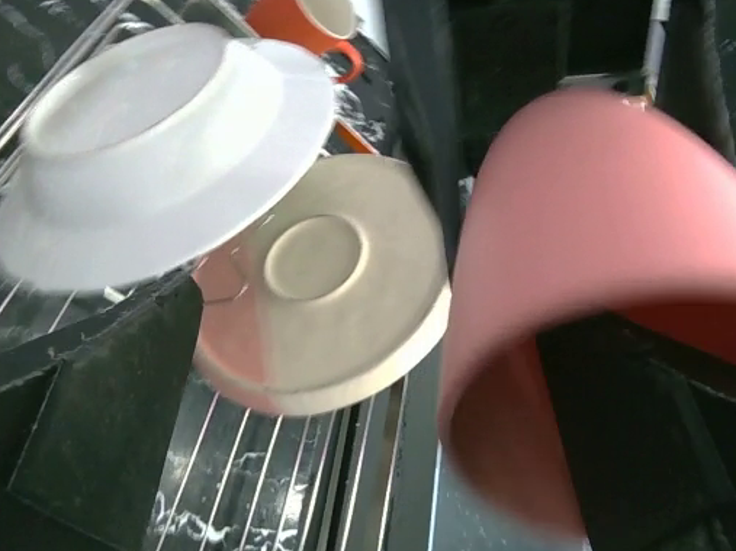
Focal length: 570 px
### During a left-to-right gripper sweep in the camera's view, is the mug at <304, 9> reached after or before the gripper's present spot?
before

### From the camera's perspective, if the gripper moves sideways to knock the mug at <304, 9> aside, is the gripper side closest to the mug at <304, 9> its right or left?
left

